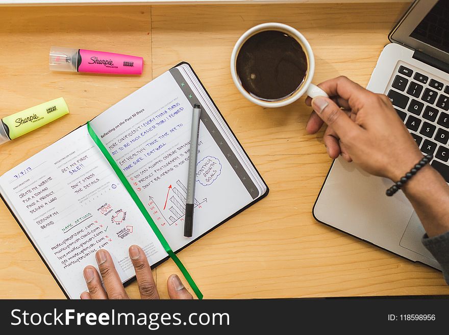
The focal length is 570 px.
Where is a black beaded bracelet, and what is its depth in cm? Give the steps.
Position in the image: (408, 175)
Opposite edges: (387, 195), (432, 155)
Size in pixels = sqrt((432 - 387)^2 + (195 - 155)^2) = 60 px
True size ≈ 7.0 cm
Depth = focal length * true size / size in pixels = 570 * 7.0 / 60 = 66.5 cm
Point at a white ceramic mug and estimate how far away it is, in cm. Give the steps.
Position in the image: (301, 88)
Opposite edges: (241, 36), (326, 96)
Size in pixels = sqrt((326 - 241)^2 + (96 - 36)^2) = 104 px
True size ≈ 12.3 cm
Depth = focal length * true size / size in pixels = 570 * 12.3 / 104 = 67.4 cm
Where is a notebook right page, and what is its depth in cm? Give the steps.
Position in the image: (167, 157)
Opposite edges: (129, 96), (221, 221)
Size in pixels = sqrt((221 - 129)^2 + (221 - 96)^2) = 155 px
True size ≈ 19.9 cm
Depth = focal length * true size / size in pixels = 570 * 19.9 / 155 = 73.2 cm
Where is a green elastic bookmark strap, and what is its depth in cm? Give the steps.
Position in the image: (144, 211)
Opposite edges: (87, 122), (202, 298)
Size in pixels = sqrt((202 - 87)^2 + (298 - 122)^2) = 210 px
True size ≈ 26.8 cm
Depth = focal length * true size / size in pixels = 570 * 26.8 / 210 = 72.7 cm
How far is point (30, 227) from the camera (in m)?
0.73
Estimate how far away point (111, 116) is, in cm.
73.1
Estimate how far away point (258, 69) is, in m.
0.69
